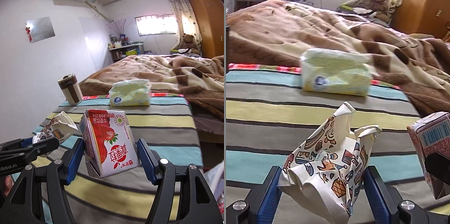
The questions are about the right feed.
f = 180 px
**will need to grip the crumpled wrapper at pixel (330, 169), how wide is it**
~0.043 meters

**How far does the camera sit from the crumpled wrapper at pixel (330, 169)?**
~0.100 meters

